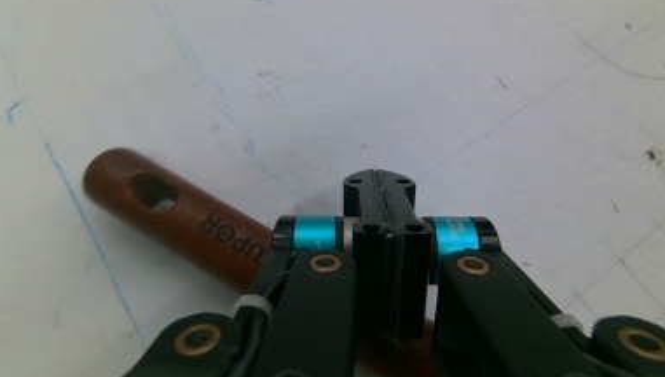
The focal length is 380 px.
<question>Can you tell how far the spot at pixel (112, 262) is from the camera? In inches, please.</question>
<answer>It's roughly 4.3 inches from the lens.</answer>
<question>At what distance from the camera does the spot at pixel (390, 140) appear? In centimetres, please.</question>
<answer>It's roughly 12.8 centimetres from the lens.</answer>
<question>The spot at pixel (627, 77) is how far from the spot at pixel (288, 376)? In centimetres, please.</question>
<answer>About 16.5 centimetres.</answer>
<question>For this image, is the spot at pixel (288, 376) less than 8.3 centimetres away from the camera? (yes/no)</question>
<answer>Yes</answer>
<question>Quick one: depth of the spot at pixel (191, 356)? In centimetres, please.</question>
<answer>Its depth is about 5.2 centimetres.</answer>
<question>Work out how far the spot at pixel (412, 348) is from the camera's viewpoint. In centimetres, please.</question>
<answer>Approximately 8.2 centimetres.</answer>
